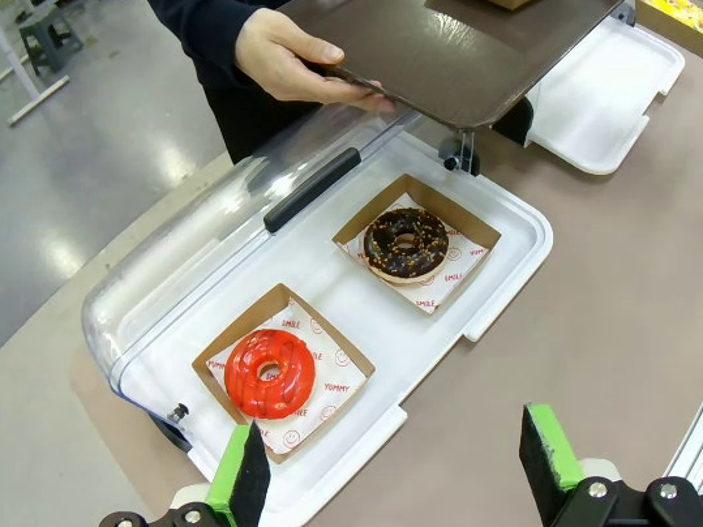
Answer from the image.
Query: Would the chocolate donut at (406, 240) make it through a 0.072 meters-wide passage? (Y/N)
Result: N.
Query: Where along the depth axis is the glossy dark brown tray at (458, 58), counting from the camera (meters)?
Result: Depth: 0.396 meters.
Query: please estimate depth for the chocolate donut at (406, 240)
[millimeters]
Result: I'd estimate 515 millimeters.
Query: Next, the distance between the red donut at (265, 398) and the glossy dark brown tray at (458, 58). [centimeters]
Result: About 36.3 centimeters.
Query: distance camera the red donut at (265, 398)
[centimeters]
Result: About 42.6 centimeters.
